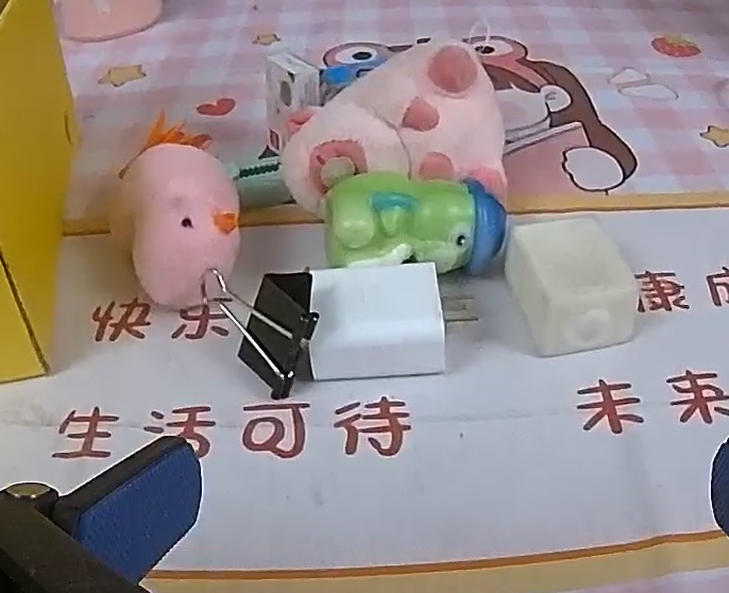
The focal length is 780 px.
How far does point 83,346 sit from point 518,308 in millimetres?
185

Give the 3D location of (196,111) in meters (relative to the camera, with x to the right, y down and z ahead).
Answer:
(-0.106, -0.114, 0.479)

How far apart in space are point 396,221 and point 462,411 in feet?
0.27

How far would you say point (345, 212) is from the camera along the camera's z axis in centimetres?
31.2

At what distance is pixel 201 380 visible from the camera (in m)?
0.31

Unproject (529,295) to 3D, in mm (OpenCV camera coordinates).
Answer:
(64, 0, 306)

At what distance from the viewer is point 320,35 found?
1.851 ft

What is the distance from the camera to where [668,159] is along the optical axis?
416 millimetres

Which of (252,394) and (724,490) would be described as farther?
(252,394)

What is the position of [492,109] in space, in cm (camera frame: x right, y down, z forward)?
(5.9, -8.7, 35.9)

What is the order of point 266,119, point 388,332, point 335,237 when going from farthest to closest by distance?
1. point 266,119
2. point 335,237
3. point 388,332

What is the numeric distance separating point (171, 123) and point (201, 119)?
1.9 centimetres

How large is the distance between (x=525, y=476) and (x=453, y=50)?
0.613 ft

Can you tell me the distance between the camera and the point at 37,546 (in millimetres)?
79

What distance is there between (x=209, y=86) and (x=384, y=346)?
0.946ft

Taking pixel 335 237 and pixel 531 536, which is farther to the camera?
pixel 335 237

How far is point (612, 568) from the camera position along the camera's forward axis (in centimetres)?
23.4

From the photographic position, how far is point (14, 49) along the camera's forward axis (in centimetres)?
32.2

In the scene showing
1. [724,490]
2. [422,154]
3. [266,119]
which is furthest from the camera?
[266,119]

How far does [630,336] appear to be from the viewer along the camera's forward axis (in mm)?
309

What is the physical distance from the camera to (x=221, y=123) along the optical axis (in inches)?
18.31

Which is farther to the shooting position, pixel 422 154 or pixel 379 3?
pixel 379 3

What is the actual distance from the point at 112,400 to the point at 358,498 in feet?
0.35
